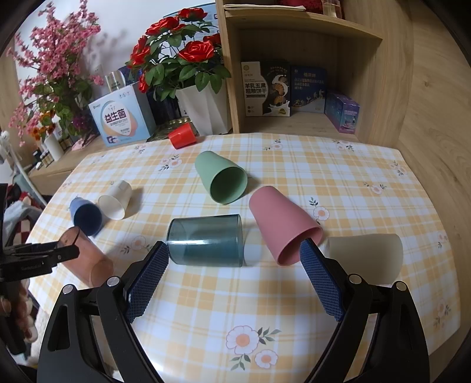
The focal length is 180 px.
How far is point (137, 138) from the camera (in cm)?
63.4
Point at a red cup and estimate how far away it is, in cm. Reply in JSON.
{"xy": [182, 137], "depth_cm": 45.5}
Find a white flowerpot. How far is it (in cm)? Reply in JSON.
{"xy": [206, 108], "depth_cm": 45.7}
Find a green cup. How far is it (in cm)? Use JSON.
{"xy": [224, 180], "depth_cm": 33.8}
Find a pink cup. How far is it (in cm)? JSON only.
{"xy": [285, 225], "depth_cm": 19.6}
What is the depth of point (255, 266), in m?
0.232
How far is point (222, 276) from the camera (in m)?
0.227
